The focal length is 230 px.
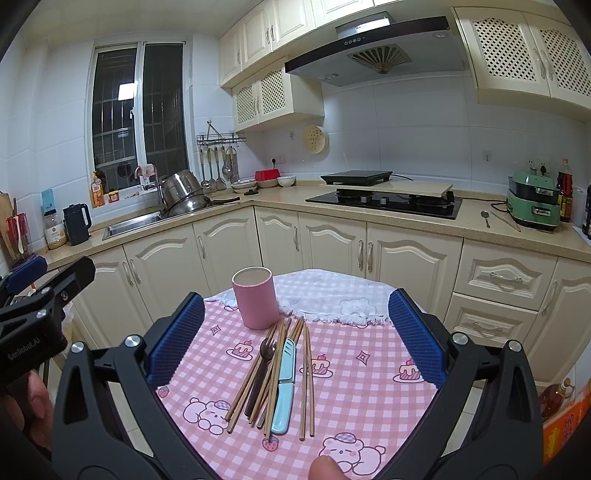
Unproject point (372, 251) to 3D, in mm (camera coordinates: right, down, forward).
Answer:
(318, 103, 937)

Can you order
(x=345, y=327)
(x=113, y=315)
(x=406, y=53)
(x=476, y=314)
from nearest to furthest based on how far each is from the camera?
(x=345, y=327) < (x=476, y=314) < (x=406, y=53) < (x=113, y=315)

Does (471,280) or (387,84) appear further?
(387,84)

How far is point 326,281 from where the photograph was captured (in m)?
0.59

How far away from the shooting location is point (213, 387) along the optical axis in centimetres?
28.9

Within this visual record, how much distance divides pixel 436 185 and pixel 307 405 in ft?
3.63

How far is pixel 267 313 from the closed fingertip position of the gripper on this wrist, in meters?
0.34

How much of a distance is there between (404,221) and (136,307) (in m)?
1.40

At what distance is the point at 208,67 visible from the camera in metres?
1.55

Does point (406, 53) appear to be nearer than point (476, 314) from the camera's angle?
No

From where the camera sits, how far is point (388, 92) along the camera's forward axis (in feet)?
3.82

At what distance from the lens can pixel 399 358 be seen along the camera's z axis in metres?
0.32

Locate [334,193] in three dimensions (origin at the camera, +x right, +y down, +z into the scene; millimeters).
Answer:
(219, -205, 1349)

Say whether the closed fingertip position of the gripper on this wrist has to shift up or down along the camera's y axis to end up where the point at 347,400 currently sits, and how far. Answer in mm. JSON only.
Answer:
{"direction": "down", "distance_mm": 217}

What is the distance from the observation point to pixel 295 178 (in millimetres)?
1962

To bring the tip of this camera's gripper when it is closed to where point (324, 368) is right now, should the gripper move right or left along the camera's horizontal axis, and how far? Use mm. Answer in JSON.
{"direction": "right", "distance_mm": 44}

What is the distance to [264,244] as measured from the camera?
60.19 inches

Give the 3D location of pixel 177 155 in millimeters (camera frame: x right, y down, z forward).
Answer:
(-1006, -604, 1665)

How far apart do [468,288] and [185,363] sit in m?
0.90

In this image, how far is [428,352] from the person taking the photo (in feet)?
0.22

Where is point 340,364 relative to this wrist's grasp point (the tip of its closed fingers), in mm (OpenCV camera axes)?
(71, 194, 199)

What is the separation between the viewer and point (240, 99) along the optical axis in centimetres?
171.4

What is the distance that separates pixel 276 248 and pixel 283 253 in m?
0.06

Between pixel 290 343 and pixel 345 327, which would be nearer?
pixel 290 343

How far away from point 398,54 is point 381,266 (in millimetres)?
1065

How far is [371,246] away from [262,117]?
1.27m

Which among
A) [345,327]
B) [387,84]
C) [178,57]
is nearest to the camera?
[345,327]
